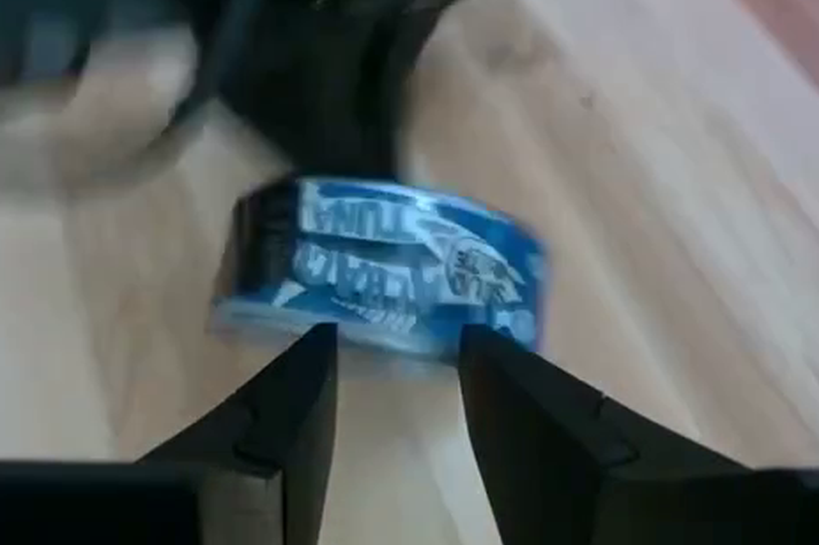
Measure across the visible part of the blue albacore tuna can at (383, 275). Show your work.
Real size: about 3.2 cm
Edge pixels: (373, 343), (398, 186)
Size in the image = sqrt((398 - 373)^2 + (343 - 186)^2) = 159 px
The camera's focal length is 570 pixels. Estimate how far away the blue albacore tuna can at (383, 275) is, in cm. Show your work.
Depth = focal length * real size / size in the image = 570 * 3.2 / 159 = 11.5 cm
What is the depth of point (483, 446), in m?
0.091
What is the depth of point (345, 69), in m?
0.166
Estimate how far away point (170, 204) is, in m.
0.203
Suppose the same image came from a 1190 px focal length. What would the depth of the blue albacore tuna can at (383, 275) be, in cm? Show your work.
Depth = focal length * real size / size in the image = 1190 * 3.2 / 159 = 23.9 cm
